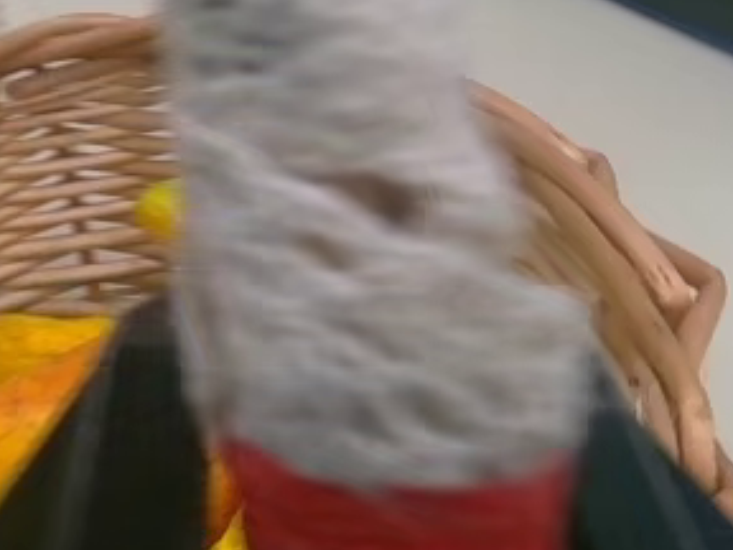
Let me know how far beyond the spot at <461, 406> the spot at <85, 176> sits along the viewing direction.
17.6 cm
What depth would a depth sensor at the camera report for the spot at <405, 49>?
5.9 cm
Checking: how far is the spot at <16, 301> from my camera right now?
23.5 cm
